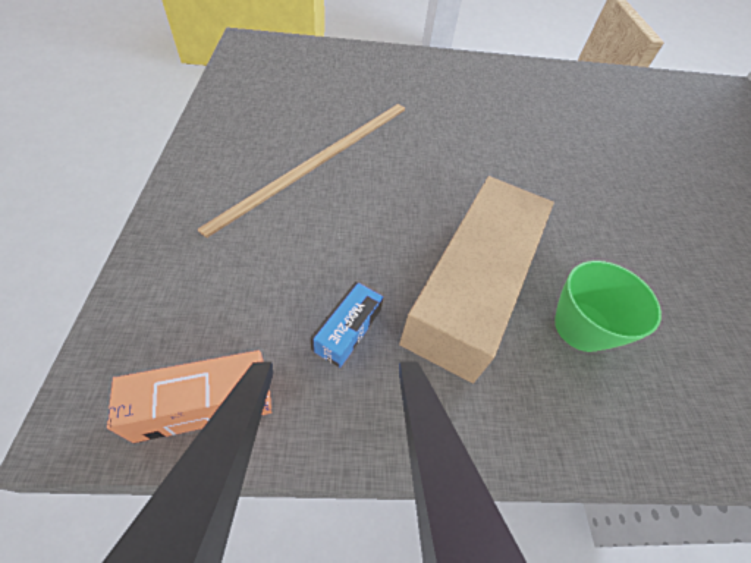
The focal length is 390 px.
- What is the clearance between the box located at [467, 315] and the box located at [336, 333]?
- approx. 1.0 inches
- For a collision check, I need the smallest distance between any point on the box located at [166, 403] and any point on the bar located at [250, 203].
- approx. 5.2 inches
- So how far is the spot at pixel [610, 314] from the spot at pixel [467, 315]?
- approx. 5.5 inches
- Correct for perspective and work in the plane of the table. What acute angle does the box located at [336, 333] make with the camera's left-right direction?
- approx. 59°
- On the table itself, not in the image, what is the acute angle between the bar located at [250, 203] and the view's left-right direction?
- approx. 50°
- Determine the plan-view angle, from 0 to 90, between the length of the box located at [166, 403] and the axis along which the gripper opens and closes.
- approx. 13°
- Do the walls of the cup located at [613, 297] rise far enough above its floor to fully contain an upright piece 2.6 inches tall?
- no
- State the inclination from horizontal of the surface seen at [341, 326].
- approx. 0°
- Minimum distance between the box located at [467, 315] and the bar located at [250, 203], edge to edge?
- approx. 6.1 inches
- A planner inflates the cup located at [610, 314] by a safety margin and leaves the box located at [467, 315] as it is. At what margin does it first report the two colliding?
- approx. 1.1 inches
